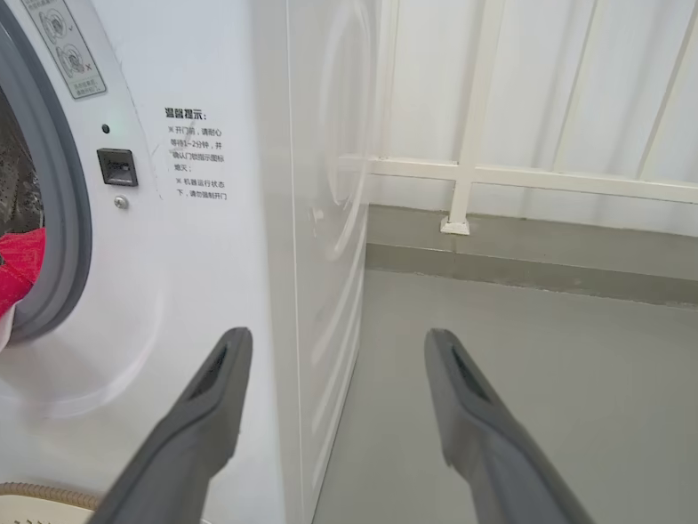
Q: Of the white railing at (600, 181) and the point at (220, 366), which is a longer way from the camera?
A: white railing at (600, 181)
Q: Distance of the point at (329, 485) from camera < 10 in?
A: No
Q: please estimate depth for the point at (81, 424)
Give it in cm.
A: 35.4
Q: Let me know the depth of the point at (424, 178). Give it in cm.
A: 108.1
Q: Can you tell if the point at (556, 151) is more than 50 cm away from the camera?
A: Yes
